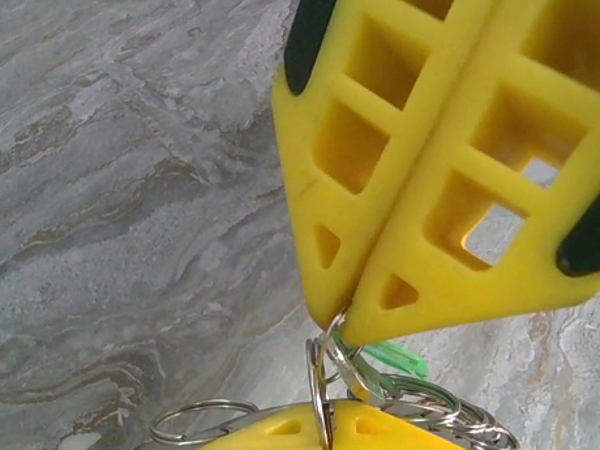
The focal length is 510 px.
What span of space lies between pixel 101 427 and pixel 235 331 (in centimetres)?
8.7

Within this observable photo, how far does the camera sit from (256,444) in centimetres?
7.4

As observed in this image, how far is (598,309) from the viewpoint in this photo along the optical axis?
0.289 meters

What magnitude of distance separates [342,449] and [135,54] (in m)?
0.474

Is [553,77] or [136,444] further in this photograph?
[136,444]

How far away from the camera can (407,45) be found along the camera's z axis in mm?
63

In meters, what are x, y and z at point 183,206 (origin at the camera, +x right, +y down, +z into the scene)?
(-0.081, -0.013, 0.362)

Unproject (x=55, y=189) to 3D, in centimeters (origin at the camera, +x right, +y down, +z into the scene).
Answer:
(-17.9, -2.6, 38.1)

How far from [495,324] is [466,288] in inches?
9.87

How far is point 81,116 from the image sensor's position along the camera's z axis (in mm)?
429

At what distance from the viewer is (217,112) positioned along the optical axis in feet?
1.374

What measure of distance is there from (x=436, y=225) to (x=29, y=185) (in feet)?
1.277

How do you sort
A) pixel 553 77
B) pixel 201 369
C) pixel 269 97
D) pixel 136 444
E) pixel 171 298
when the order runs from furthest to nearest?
pixel 269 97 > pixel 171 298 > pixel 201 369 > pixel 136 444 > pixel 553 77

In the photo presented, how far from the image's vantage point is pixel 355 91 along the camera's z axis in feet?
0.217

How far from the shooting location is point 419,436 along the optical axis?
7.5 centimetres

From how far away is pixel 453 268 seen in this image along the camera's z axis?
0.203 feet

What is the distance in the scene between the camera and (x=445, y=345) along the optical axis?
284mm

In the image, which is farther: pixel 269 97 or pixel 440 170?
pixel 269 97

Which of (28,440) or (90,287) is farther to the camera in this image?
(90,287)

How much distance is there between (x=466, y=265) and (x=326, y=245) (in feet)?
0.071

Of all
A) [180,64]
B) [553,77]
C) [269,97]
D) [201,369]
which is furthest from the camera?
[180,64]

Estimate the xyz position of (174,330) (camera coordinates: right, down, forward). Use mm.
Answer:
(-75, 63, 304)
